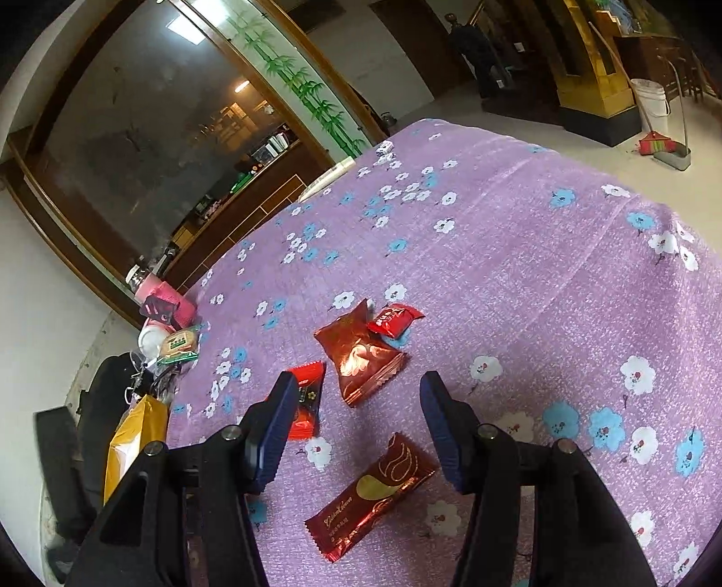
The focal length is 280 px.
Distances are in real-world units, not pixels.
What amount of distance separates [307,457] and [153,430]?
0.289 metres

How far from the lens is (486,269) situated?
18.5 centimetres

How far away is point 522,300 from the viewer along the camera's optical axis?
0.152m

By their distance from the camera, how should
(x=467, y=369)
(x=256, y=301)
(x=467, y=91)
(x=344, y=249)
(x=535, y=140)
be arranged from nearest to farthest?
(x=467, y=369) → (x=344, y=249) → (x=256, y=301) → (x=535, y=140) → (x=467, y=91)

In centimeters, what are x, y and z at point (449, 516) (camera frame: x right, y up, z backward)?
(4.3, -10.7, -9.8)

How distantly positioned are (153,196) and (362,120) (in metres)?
1.123

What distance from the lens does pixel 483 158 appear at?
0.275 metres

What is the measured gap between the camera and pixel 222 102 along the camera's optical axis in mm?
940

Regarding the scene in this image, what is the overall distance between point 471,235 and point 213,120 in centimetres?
133.3

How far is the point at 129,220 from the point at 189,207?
1.369 feet

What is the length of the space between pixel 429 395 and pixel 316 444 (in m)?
0.115

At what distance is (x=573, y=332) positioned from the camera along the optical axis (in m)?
0.118

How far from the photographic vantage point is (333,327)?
20.6 cm

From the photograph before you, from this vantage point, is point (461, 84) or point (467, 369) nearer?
point (467, 369)

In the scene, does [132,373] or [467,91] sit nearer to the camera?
[132,373]

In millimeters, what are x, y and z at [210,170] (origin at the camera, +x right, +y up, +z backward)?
(-739, 616, -1135)

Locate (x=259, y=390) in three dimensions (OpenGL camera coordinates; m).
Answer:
(-0.099, -0.093, -0.246)

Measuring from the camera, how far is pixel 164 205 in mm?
1163

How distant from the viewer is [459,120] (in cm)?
246.0

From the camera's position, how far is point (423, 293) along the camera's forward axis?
0.209m

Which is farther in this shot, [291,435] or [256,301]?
[256,301]

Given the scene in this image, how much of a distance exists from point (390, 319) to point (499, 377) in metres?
0.088

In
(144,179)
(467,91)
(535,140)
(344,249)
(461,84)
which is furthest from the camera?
(461,84)
